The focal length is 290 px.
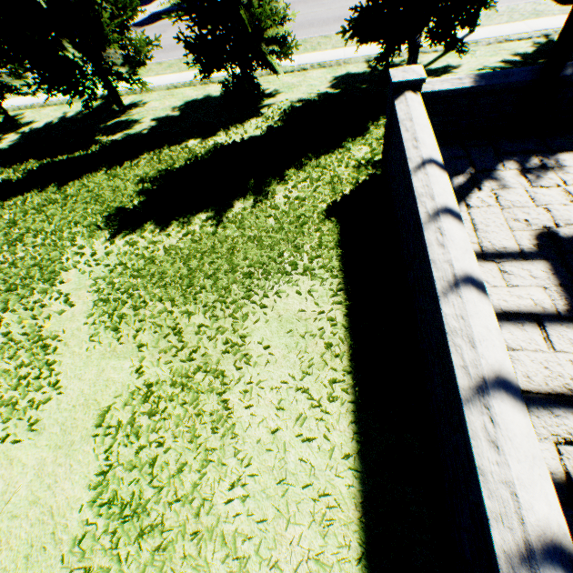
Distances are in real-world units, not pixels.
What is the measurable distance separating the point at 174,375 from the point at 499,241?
4.12 meters

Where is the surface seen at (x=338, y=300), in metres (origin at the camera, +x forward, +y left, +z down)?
(3.72, -0.66, 0.18)

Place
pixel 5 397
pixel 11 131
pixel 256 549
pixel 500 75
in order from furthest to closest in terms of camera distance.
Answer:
pixel 11 131, pixel 500 75, pixel 5 397, pixel 256 549

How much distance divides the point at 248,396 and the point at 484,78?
5.26 meters

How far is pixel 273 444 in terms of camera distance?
9.10ft

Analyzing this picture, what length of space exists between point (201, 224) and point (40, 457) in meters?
3.88

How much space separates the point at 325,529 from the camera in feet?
7.63

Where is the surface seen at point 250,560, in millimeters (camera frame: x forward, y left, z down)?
(2275, 284, 2146)

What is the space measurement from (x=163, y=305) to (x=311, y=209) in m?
2.86

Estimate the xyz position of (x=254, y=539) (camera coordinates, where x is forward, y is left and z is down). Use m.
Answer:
(2.35, 0.26, 2.05)

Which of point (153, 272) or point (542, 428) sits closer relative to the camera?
point (542, 428)

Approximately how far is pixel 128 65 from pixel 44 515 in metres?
12.9

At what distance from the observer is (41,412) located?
3344 mm

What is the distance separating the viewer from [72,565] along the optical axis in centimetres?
243

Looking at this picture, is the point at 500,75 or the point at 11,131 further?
the point at 11,131

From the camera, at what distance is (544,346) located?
2.70 meters

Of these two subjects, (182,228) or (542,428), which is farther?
(182,228)

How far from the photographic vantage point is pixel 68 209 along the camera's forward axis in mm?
6366

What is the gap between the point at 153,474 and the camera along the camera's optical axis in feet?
8.99

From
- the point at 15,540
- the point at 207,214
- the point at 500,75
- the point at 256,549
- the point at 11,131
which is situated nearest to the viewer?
the point at 256,549

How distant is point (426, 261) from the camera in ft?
8.95

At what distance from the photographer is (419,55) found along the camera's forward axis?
10.4 m

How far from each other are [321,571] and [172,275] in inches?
152
